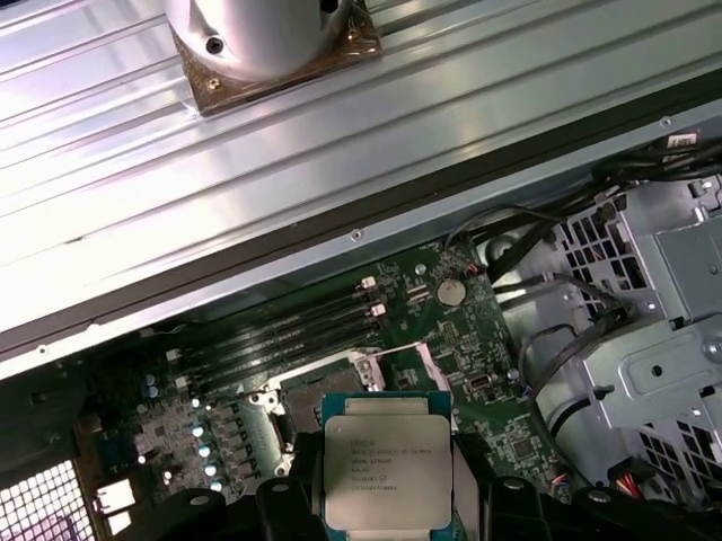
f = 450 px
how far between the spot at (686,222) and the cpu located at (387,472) Around 22.3 centimetres
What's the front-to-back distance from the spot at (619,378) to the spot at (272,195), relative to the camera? Around 12.2 centimetres
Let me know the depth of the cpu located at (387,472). Around 14.4 centimetres
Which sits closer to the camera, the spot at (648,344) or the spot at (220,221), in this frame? The spot at (648,344)
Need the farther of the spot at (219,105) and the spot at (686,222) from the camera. The spot at (219,105)
